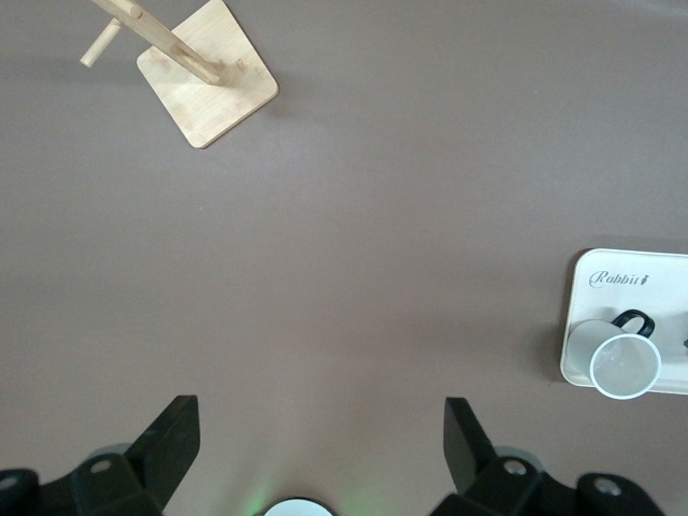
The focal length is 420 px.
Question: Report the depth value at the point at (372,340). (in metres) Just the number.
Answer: 0.674

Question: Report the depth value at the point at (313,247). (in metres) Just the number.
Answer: 0.657

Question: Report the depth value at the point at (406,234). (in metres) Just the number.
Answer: 0.646

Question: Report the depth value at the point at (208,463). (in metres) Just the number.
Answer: 0.722

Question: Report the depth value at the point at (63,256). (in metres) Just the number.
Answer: 0.680

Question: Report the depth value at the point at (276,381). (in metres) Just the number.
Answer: 0.693

